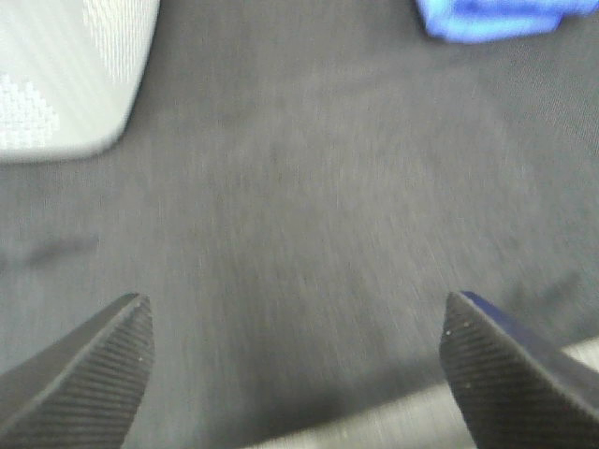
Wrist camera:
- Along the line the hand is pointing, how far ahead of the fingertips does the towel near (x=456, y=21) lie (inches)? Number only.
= 15.6
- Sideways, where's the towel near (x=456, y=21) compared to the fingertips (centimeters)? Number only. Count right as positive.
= +16.4
